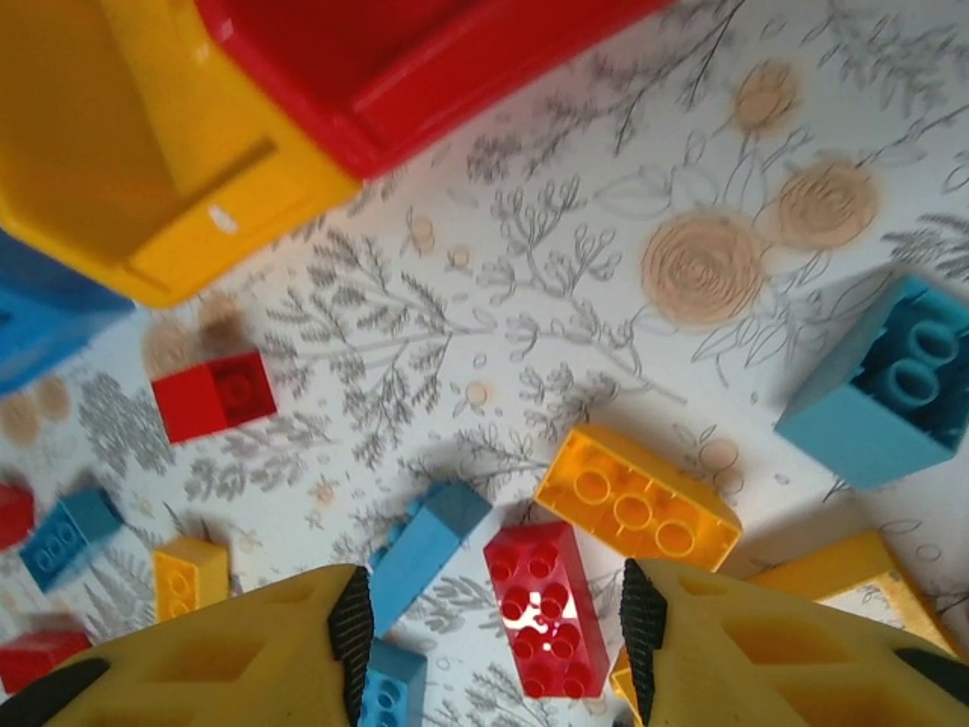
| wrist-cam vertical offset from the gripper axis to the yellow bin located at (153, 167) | up by 4.0 centimetres |
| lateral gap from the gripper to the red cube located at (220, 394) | left by 11.7 centimetres |
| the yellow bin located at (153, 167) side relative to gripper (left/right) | left |
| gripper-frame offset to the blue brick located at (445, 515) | left by 1.7 centimetres, down by 7.5 centimetres and forward by 10.9 centimetres |
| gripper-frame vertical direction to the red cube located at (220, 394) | down |
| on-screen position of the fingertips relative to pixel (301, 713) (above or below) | above |
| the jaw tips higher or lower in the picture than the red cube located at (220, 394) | lower |
